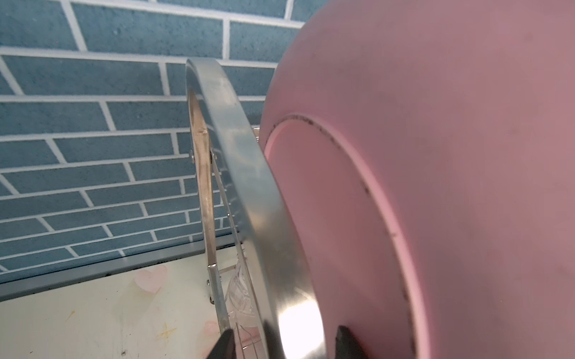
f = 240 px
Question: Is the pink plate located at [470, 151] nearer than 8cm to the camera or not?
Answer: Yes

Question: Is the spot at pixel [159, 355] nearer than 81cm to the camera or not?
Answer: Yes

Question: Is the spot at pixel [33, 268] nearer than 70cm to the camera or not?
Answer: Yes

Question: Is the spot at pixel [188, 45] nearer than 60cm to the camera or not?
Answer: Yes

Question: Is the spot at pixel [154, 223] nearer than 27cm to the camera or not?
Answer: No

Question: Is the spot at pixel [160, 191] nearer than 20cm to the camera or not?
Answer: No

